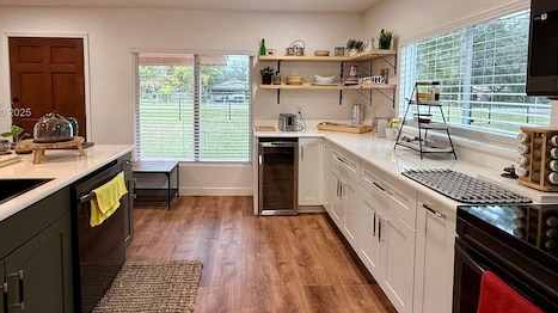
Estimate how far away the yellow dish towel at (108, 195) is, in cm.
205.5
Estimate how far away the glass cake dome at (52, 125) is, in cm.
205.5
